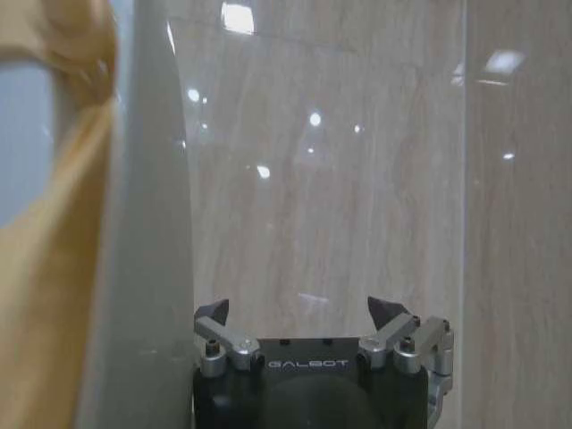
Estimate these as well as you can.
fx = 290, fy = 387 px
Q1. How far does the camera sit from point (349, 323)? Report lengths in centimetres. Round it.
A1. 51 cm, roughly.

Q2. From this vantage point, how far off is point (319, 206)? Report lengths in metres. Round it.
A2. It's about 0.55 m away.

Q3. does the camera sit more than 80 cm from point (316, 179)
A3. no

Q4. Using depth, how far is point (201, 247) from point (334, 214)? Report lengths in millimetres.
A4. It comes to 251 mm.

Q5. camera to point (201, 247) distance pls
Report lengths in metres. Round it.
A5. About 0.53 m from the camera.

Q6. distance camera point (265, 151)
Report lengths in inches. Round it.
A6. 22 in, roughly.

